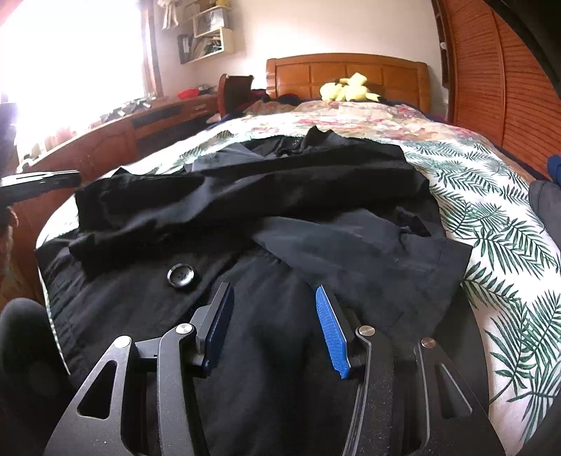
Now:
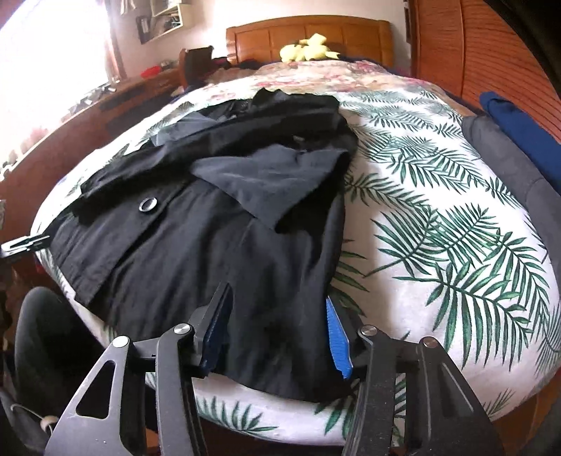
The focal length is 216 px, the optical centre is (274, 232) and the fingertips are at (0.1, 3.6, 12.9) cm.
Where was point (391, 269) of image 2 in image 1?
[505, 393]
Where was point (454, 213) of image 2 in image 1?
[538, 305]
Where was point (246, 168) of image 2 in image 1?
[339, 250]
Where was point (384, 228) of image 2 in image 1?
[498, 341]
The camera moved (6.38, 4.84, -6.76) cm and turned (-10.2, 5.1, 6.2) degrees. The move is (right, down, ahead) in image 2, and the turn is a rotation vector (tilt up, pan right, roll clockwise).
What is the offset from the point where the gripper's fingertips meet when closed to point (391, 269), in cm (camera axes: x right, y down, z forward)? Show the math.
Same point in image 1: (505, 393)
Lens distortion: too large to triangulate
Depth by eye ≈ 13.8 cm
Right of the camera ≈ 8.4 cm
Down from the camera ≈ 2.7 cm
From the fingertips = (right, down, depth) − fingertips = (8.4, 2.7, 13.8) − (0.1, 3.6, 12.9) = (8.3, -0.9, 0.9) cm
Between the fingers? no
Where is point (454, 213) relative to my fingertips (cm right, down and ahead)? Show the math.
Same point in image 1: (538, 305)
Lens distortion: too large to triangulate
Depth by eye ≈ 16.7 cm
Right of the camera ≈ 18.9 cm
Down from the camera ≈ -2.0 cm
From the fingertips = (right, down, depth) − fingertips = (18.9, -2.0, 16.7) − (0.1, 3.6, 12.9) = (18.8, -5.6, 3.8) cm
Between the fingers? no
